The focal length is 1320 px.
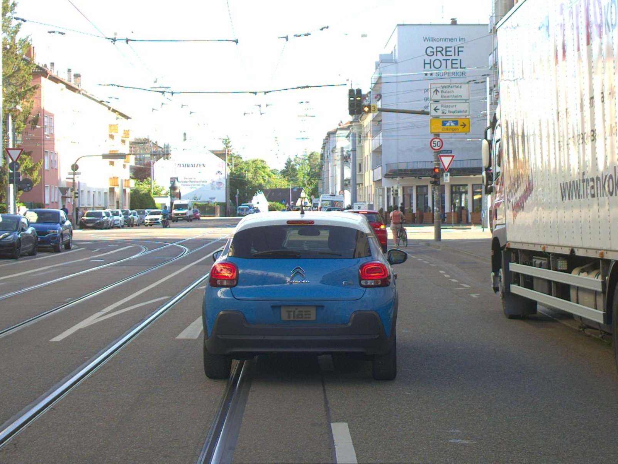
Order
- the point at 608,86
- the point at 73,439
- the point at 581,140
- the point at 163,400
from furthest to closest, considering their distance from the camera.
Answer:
the point at 581,140, the point at 608,86, the point at 163,400, the point at 73,439

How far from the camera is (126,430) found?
9218mm

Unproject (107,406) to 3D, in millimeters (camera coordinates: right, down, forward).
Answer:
(-1570, 1352, 10334)

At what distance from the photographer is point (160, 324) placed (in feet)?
56.9

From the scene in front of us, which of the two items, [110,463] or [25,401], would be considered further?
[25,401]

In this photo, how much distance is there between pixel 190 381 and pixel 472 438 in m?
3.47

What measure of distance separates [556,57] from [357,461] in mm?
6956

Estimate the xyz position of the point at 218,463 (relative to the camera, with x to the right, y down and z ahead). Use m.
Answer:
(-0.57, 1.44, 8.33)

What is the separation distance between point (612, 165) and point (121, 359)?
548 centimetres

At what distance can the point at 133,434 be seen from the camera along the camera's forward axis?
29.6ft

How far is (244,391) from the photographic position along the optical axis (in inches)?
449

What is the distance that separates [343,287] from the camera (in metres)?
10.9

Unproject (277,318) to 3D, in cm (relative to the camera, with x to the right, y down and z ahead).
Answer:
(-26, 70, 1084)

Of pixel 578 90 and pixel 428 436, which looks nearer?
pixel 428 436

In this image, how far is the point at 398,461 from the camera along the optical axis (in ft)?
27.0

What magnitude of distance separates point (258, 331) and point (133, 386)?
1.34 metres

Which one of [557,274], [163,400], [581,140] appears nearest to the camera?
[163,400]

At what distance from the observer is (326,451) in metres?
8.53

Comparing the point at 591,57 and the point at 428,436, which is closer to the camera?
the point at 428,436

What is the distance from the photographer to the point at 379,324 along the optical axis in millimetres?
10841

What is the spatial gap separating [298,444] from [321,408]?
4.76 ft

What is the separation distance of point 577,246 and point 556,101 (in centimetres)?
175

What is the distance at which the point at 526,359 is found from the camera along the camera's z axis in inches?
544
